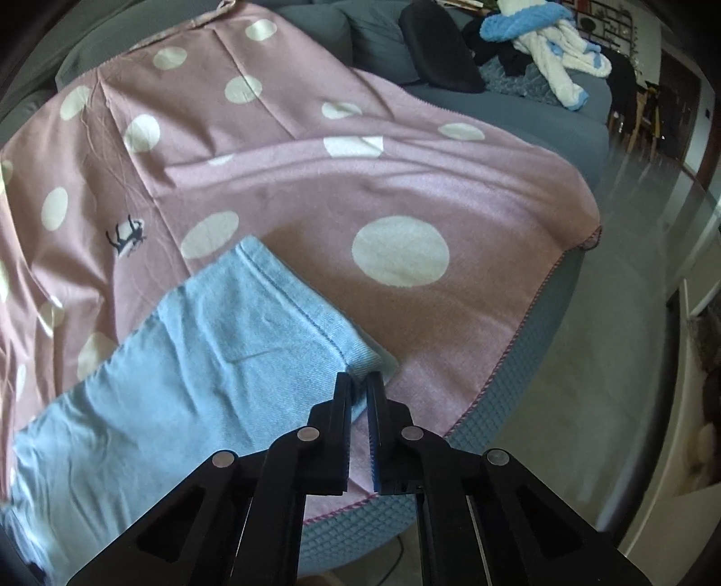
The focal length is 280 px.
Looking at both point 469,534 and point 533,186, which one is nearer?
point 469,534

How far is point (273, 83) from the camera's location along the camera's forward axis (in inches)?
14.02

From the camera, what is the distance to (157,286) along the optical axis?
0.211m

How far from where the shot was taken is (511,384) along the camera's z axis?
0.158m

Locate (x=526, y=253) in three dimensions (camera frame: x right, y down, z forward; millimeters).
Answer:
(133, -44, 190)

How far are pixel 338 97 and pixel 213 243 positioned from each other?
34.2cm

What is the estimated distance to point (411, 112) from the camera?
0.368 m

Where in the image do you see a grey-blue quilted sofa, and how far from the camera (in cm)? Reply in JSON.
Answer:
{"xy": [518, 113], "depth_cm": 49.8}

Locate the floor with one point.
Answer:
(609, 361)

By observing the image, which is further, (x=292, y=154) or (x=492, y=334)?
(x=292, y=154)

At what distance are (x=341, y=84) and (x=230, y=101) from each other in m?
0.194

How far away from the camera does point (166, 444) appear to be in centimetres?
13.7

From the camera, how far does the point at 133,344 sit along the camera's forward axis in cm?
17.0

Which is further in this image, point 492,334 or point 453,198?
point 453,198

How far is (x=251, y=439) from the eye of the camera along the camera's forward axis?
13.3cm

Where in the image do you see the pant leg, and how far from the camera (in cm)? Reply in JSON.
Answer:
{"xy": [203, 352], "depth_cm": 15.8}

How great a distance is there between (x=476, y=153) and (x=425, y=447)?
0.941 feet

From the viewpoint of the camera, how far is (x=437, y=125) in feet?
1.117

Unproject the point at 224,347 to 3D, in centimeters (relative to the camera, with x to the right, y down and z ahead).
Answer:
(-8.5, 2.4, 15.8)

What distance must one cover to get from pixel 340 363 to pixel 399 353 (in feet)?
0.116

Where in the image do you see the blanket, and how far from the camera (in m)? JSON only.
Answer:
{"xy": [361, 180], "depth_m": 0.249}
